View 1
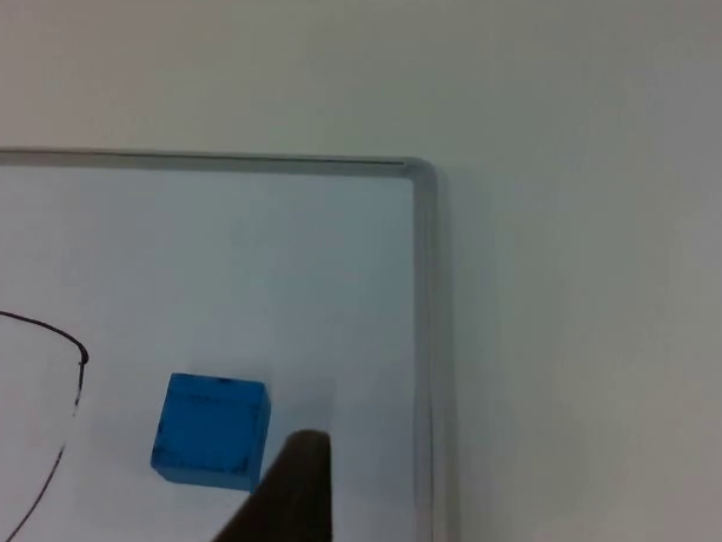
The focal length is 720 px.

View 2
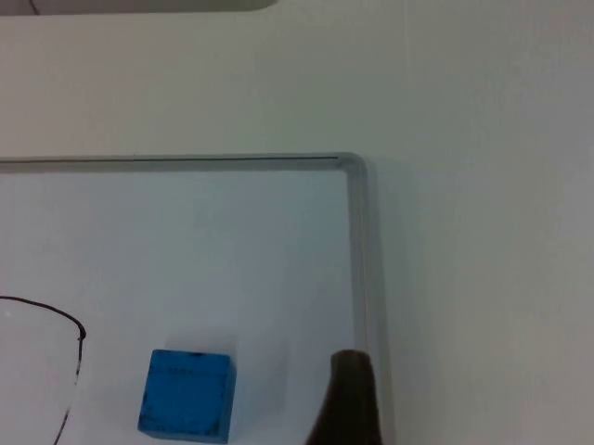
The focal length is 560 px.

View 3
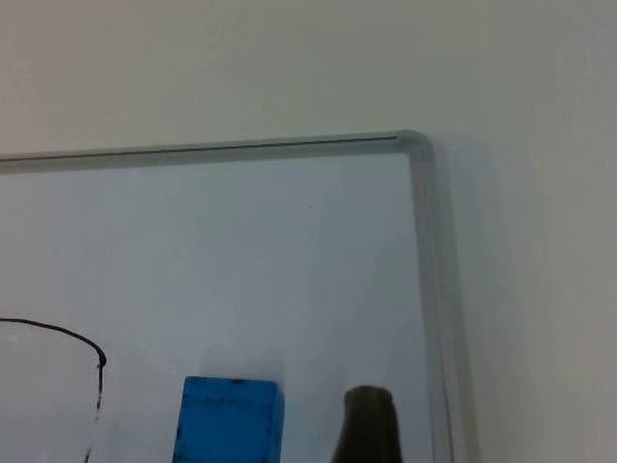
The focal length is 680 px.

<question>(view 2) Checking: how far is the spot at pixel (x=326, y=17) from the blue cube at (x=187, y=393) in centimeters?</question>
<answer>40.3 centimeters</answer>
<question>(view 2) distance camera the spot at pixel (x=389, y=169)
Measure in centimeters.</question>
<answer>48.8 centimeters</answer>
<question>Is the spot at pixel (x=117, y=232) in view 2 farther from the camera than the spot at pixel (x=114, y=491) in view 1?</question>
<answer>Yes</answer>
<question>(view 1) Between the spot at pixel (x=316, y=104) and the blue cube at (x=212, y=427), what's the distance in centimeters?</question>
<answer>27.6 centimeters</answer>
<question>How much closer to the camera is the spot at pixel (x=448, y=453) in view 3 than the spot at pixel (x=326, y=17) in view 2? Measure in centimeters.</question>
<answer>18.8 centimeters</answer>
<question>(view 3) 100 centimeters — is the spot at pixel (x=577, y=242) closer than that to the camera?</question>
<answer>Yes</answer>
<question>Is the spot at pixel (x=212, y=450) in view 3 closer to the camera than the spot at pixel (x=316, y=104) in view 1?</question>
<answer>Yes</answer>
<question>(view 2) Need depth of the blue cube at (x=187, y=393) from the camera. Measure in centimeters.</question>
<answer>35.3 centimeters</answer>
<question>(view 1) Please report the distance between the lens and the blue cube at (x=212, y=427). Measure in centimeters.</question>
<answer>36.9 centimeters</answer>
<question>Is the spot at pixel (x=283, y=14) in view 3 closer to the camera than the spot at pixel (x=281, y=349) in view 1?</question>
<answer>No</answer>
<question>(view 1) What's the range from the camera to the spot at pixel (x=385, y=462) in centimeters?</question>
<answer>41.2 centimeters</answer>
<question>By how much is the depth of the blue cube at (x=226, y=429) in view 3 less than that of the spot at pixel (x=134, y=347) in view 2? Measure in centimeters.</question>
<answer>6.4 centimeters</answer>
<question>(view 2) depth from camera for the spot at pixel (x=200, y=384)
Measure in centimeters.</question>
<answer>35.5 centimeters</answer>
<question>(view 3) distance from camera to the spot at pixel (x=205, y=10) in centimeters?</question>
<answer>57.0 centimeters</answer>
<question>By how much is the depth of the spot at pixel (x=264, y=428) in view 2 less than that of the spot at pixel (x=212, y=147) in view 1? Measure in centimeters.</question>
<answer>13.5 centimeters</answer>
